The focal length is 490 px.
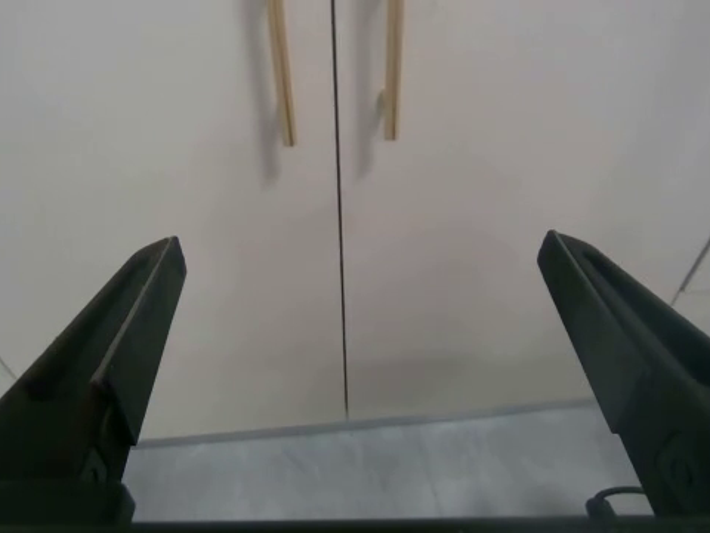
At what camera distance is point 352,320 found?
1.843 feet

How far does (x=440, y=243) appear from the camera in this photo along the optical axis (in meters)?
0.496

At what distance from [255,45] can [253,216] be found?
154 mm

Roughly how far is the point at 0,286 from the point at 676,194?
681mm

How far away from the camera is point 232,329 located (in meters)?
0.546

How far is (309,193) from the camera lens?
0.435m

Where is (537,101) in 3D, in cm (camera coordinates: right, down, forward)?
(14.8, -13.5, 40.1)

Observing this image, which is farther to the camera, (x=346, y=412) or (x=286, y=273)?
(x=346, y=412)

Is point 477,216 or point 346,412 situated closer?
point 477,216

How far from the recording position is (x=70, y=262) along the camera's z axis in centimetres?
45.1

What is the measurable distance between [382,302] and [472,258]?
110 mm

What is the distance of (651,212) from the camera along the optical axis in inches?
19.74

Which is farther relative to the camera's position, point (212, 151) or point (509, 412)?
point (509, 412)

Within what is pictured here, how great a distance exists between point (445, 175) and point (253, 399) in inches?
15.77

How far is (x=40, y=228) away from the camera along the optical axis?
0.422 m

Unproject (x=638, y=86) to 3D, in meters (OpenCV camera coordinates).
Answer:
(0.231, -0.147, 0.405)

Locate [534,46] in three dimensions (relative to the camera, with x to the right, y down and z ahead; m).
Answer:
(0.135, -0.166, 0.371)

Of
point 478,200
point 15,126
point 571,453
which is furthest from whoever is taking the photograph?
point 571,453

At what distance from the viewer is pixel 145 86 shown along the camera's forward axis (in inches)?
13.83

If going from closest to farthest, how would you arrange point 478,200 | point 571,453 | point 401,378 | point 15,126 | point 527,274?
point 15,126
point 478,200
point 527,274
point 401,378
point 571,453

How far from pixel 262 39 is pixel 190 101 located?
0.074 metres

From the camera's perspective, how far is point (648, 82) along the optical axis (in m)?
0.403

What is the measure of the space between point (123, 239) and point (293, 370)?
27.3cm
